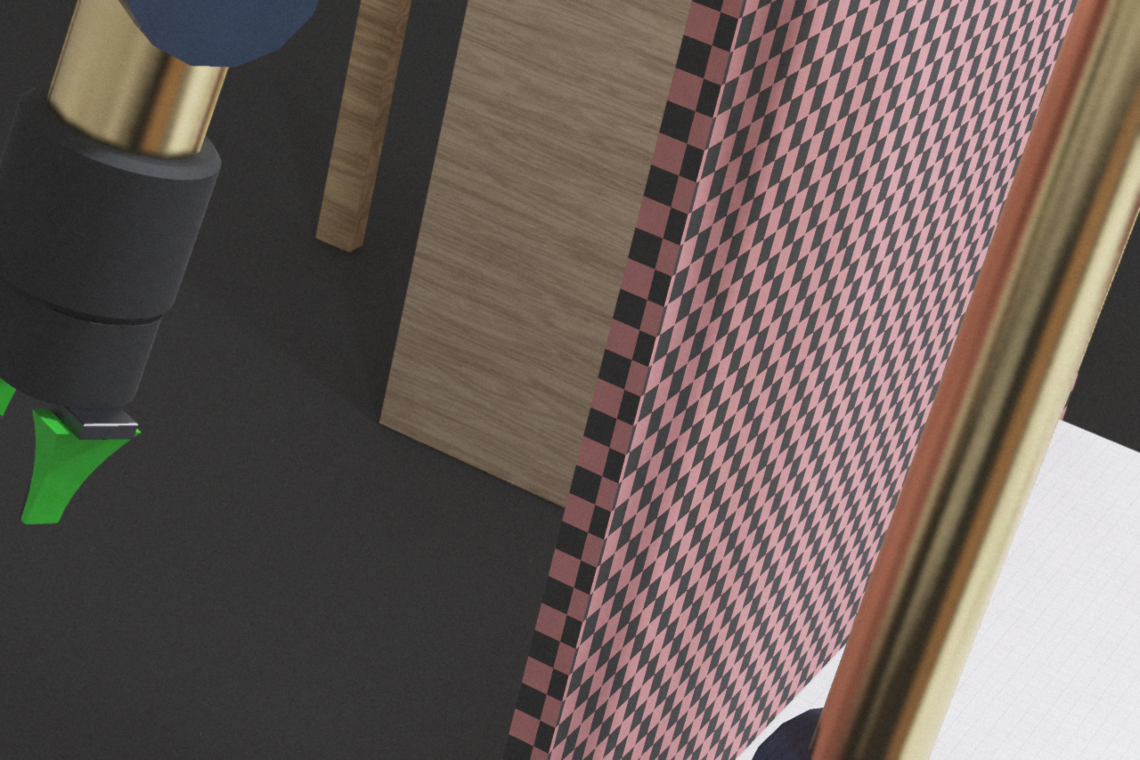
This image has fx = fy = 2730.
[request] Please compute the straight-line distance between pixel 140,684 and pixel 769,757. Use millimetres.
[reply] 1437 mm
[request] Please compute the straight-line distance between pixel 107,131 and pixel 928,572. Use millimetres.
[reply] 444 mm
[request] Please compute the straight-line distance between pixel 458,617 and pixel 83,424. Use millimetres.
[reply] 1931 mm
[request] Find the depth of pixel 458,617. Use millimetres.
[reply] 2800 mm
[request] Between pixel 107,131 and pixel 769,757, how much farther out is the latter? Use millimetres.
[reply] 369 mm
